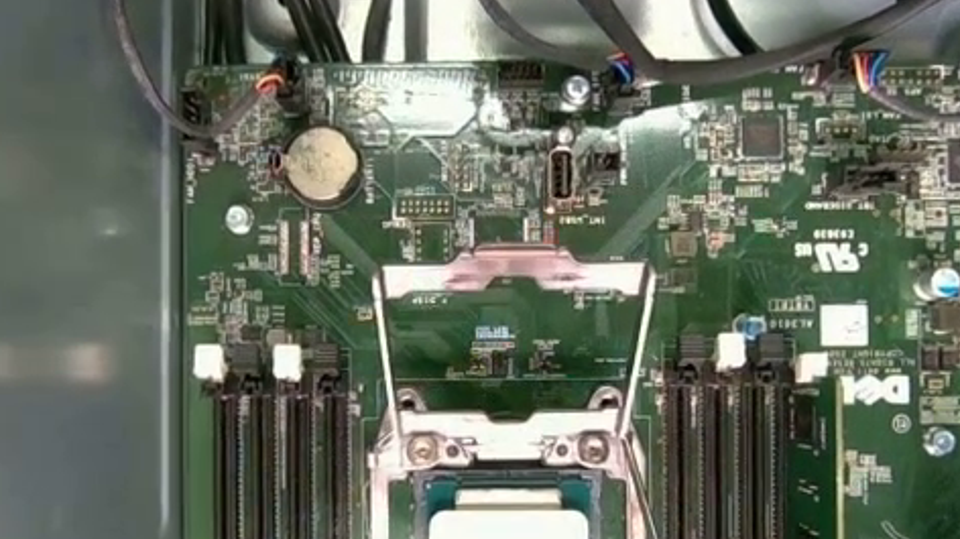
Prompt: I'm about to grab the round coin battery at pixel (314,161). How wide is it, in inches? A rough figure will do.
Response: 1 in

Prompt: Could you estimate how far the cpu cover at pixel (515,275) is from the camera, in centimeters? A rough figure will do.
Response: 22 cm

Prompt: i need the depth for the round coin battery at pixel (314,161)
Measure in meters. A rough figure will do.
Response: 0.22 m

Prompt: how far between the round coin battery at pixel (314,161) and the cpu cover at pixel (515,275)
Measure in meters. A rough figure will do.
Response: 0.06 m

